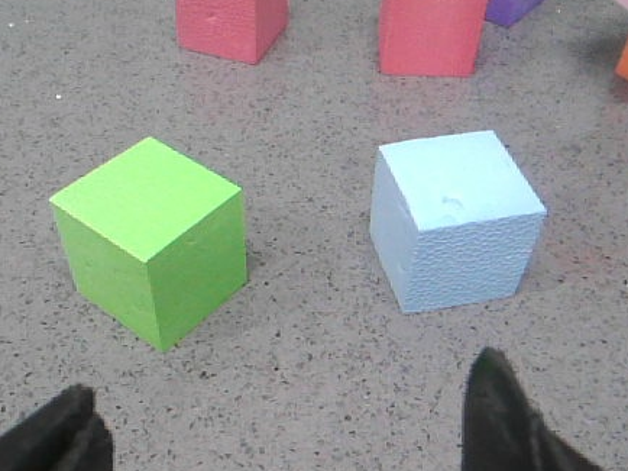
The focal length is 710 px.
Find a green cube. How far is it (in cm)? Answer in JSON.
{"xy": [151, 228], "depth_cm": 29.7}
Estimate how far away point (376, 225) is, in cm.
36.9
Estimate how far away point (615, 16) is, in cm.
55.6
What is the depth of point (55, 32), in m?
0.52
